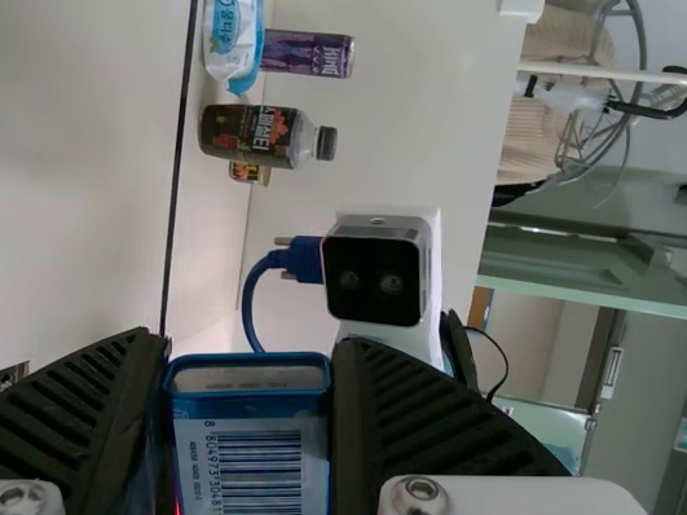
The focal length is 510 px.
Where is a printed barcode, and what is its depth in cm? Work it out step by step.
Position in the image: (261, 485)
Endpoints: (220, 477), (300, 474)
Apparent span = √((300 - 220)² + (477 - 474)²) = 80 px
Real span ≈ 1.8 cm
Depth = focal length · real span / apparent span = 510 · 1.8 / 80 = 11.5 cm
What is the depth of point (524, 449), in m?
0.083
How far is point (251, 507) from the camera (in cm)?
11.5
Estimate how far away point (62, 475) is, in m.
0.077
